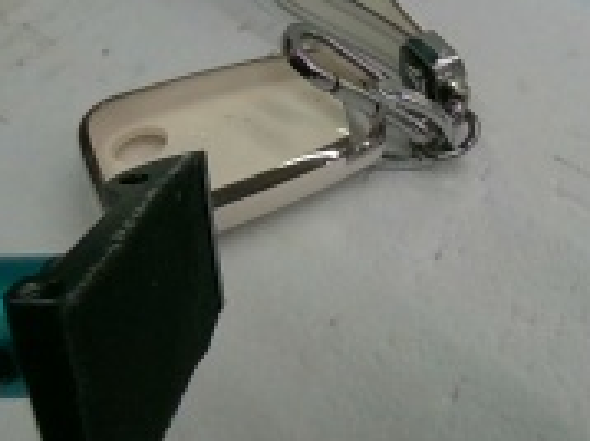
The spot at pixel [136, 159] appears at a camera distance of 162 mm.
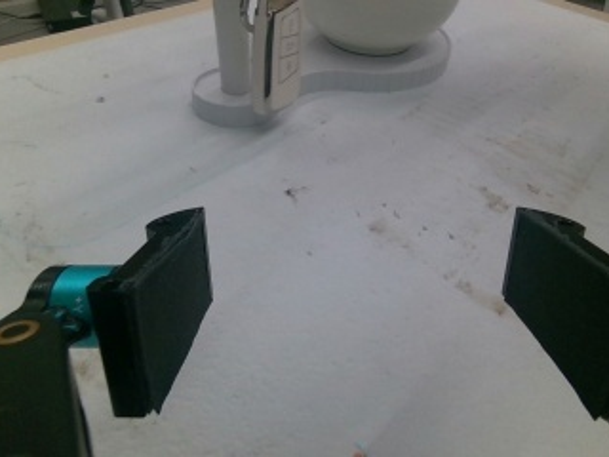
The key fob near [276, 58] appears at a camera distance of 233 mm.
